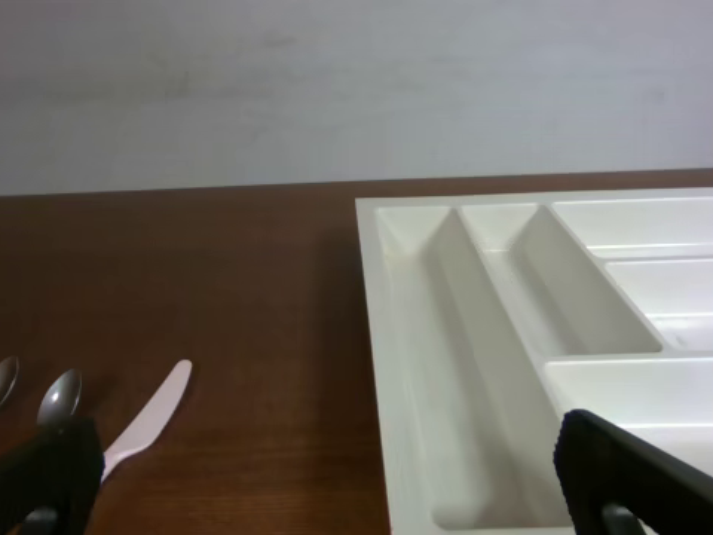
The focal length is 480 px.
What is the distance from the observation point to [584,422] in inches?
3.49

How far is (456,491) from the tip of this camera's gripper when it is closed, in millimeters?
203

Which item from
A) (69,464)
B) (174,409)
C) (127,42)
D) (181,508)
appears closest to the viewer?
(69,464)

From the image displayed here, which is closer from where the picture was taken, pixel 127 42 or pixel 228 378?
pixel 228 378

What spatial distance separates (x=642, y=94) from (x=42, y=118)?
0.72 meters

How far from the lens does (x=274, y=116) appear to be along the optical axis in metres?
0.57

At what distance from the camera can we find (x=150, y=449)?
0.29 m

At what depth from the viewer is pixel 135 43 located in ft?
1.71

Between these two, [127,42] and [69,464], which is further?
[127,42]

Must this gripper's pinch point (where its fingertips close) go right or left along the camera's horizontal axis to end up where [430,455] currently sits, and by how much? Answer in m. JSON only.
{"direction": "right", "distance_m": 0.049}

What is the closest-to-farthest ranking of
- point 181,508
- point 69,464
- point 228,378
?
point 69,464, point 181,508, point 228,378

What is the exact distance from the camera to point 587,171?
64.7cm

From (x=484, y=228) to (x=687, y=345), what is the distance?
0.18m

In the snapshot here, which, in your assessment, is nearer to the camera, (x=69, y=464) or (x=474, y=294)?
(x=69, y=464)

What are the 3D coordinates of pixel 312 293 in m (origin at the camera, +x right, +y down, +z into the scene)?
(-0.039, 0.023, 0.420)

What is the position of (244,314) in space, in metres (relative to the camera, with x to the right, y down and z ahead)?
(-0.093, 0.039, 0.396)

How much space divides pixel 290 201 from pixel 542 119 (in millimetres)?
326

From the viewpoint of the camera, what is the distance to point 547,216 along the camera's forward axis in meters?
0.44

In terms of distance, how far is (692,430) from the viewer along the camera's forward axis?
302 millimetres

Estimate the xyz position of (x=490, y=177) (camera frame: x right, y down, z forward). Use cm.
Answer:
(17.3, -11.7, 63.5)

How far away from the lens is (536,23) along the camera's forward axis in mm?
544

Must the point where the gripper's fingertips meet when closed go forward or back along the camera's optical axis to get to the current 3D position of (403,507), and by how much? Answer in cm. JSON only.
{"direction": "forward", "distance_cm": 11.5}

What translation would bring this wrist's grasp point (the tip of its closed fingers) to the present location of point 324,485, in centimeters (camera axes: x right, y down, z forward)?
(-1.2, 8.8, 17.4)

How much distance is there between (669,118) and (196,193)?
598mm

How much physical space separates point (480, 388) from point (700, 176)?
20.16 inches

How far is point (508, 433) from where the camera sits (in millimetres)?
294

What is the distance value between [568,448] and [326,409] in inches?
9.27
